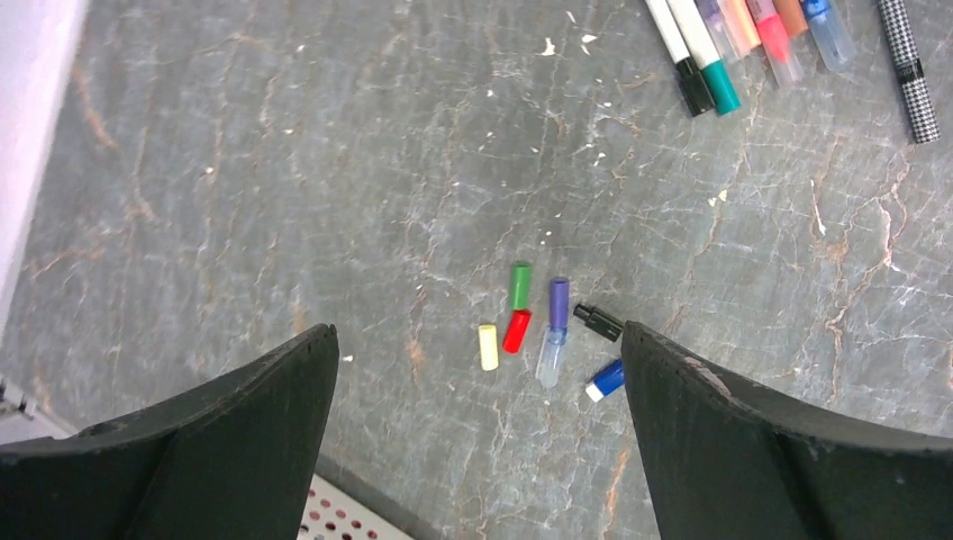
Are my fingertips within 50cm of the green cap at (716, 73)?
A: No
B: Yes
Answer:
B: Yes
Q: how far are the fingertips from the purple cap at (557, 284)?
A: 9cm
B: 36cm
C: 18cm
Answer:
C: 18cm
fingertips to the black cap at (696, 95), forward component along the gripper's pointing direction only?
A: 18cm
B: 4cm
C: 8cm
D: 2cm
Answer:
A: 18cm
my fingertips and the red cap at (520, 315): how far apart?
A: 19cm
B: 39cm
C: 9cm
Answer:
A: 19cm
